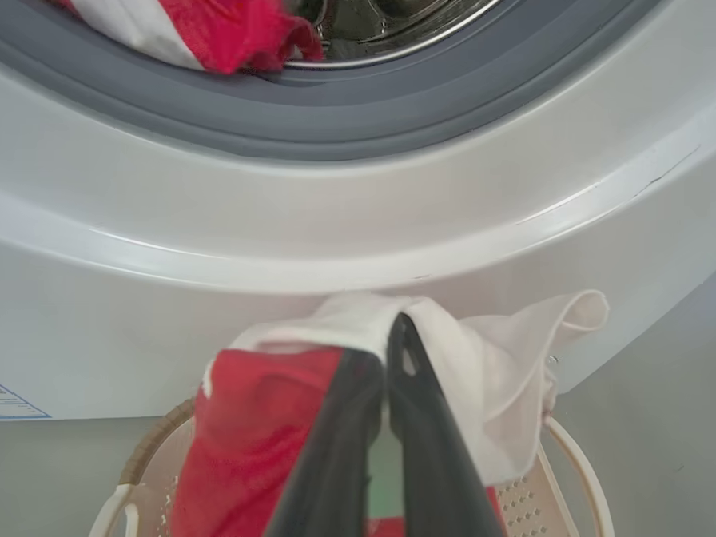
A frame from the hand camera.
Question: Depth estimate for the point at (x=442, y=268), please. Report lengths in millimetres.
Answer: The point at (x=442, y=268) sits about 229 mm away.

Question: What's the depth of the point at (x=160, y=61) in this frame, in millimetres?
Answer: Depth: 174 mm.

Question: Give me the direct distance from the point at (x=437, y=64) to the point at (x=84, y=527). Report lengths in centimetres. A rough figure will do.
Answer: About 44 cm.

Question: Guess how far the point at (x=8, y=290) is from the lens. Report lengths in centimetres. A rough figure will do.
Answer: Looks like 21 cm.

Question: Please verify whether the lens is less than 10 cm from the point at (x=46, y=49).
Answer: No

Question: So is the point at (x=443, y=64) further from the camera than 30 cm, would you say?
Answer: No

